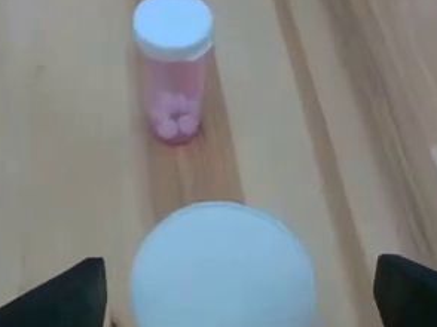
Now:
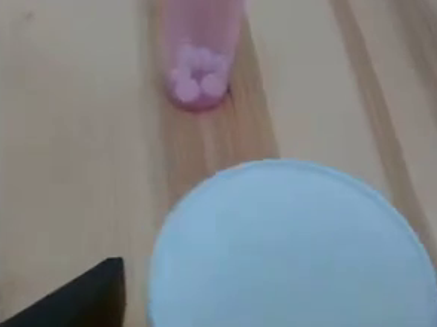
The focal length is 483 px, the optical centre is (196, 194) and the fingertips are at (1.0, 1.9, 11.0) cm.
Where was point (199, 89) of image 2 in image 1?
[177, 128]
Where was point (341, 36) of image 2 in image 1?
[294, 76]
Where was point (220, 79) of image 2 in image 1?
[193, 119]
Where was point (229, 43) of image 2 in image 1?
[196, 95]
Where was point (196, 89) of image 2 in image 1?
[174, 128]
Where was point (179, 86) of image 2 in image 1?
[160, 126]
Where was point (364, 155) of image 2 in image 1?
[308, 175]
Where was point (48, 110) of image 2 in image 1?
[57, 147]
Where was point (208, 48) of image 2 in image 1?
[183, 95]
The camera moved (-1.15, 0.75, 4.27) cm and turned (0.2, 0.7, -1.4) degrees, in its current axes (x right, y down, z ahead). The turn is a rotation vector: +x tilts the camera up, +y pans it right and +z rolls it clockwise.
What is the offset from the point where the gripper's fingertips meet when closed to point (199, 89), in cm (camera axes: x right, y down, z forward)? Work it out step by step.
In image 1: (177, 128)
Lens distortion: small
Without the rotation = (177, 128) rotated by (-0.2, -0.7, 1.4) degrees = (173, 129)
Parallax in y = 129 - 89 = 40 px
Pixels from centre = 129 - 194 = -65 px
Depth = (focal length · move down - pixels from centre · move ahead) / parallax = (483 · 0.75 - (-65) · 4.27) / 40 = (362.25 - (-277.55)) / 40 = 639.8 / 40 = 16.0 cm
Right of the camera = (x - centre x) · depth / focal length = (199 - 196) · 16.0 / 483 = 0.1 cm
Down from the camera = (y - centre y) · depth / focal length = (89 - 194) · 16.0 / 483 = -3.5 cm
From the fingertips = (right, down, depth) - fingertips = (0.1, -3.5, 16.0) - (1.0, 1.9, 11.0) = (-0.9, -5.4, 5.0) cm
Between the fingers? no
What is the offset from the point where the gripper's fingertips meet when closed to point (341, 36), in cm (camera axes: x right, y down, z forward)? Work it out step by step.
In image 1: (294, 76)
Lens distortion: small
Without the rotation = (294, 76) rotated by (-0.2, -0.7, 1.4) degrees = (291, 80)
Parallax in x = 291 - 341 = -50 px
Pixels from centre = 291 - 196 = 95 px
Depth = (focal length · move right - pixels from centre · move ahead) / parallax = (483 · (-1.15) - 95 · 4.27) / (-50) = (-555.45 - 405.65) / (-50) = -961.1 / (-50) = 19.2 cm
Right of the camera = (x - centre x) · depth / focal length = (341 - 196) · 19.2 / 483 = 5.8 cm
Down from the camera = (y - centre y) · depth / focal length = (36 - 194) · 19.2 / 483 = -6.3 cm
From the fingertips = (right, down, depth) - fingertips = (5.8, -6.3, 19.2) - (1.0, 1.9, 11.0) = (4.8, -8.2, 8.2) cm
Between the fingers? no
